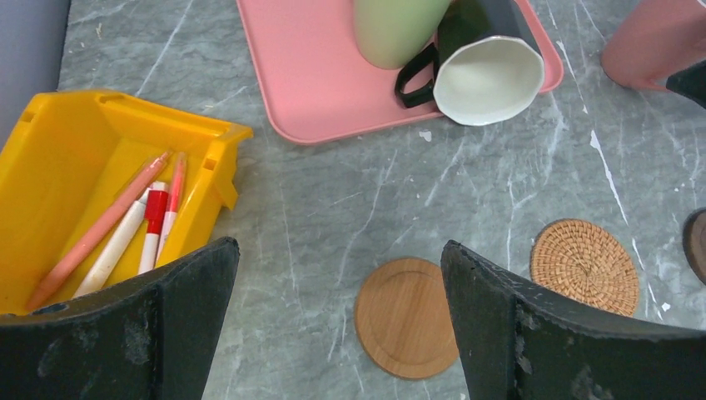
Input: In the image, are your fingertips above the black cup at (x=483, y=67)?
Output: no
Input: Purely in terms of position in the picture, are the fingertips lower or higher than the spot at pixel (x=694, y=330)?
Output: higher
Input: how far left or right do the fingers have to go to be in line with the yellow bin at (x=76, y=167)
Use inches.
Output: left 7.6 inches
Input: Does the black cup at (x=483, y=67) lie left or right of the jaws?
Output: right
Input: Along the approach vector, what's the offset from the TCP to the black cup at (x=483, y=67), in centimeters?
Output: about 21.0 centimeters
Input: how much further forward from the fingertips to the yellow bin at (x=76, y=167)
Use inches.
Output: about 3.9 inches
